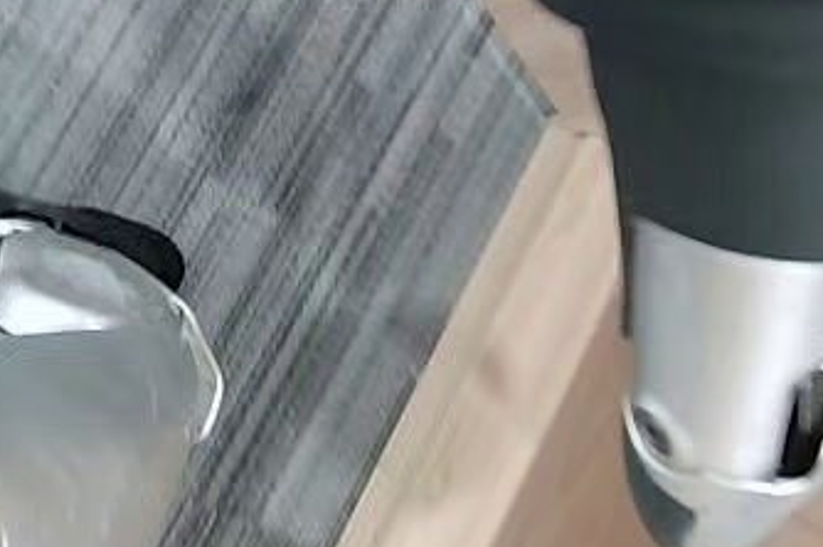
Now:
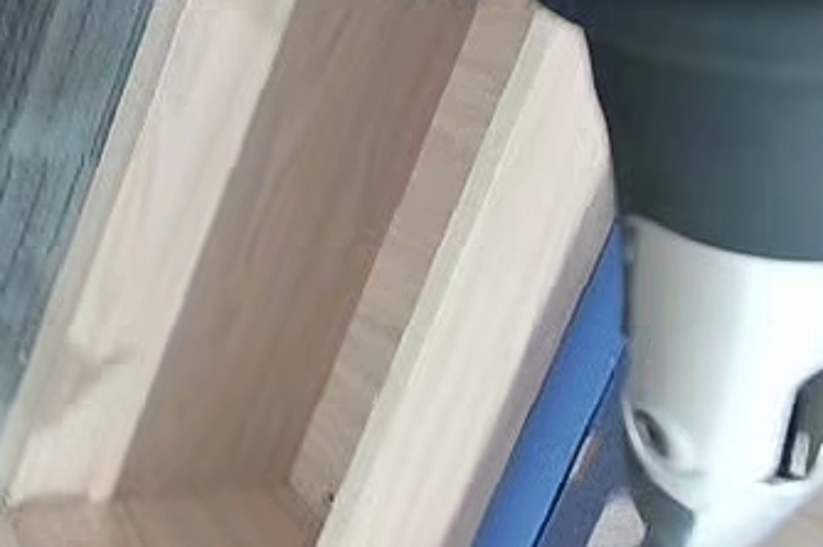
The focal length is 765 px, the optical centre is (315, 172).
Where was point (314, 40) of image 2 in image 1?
[573, 437]
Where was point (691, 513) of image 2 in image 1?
on the gripper
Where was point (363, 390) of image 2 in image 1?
out of view
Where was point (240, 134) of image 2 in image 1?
[491, 532]
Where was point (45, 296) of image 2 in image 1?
out of view
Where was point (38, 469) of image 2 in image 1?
out of view
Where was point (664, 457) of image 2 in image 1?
on the gripper
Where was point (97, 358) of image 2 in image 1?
out of view
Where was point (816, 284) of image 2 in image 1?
on the gripper
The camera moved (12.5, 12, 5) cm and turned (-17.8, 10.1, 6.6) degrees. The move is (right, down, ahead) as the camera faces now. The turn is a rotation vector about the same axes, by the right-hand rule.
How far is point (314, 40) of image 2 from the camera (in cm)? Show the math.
Same point in image 1: (573, 437)
Lens distortion: small
With the camera's turn undone = (573, 437) rotated by (17.8, -10.1, -6.6) degrees = (433, 163)
Shift in y = 163 - 40 = 123 px
Pixels from centre = 163 - 172 = -9 px
Depth = (focal length * move down - pixels from centre * move ahead) / shift = (765 * 12 - (-9) * 5) / 123 = (9180 - (-45)) / 123 = 9225 / 123 = 75.0 cm
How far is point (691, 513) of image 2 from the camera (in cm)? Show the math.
Same point in image 1: it moves with the camera, so can't triangulate
Depth ≈ 7.8 cm
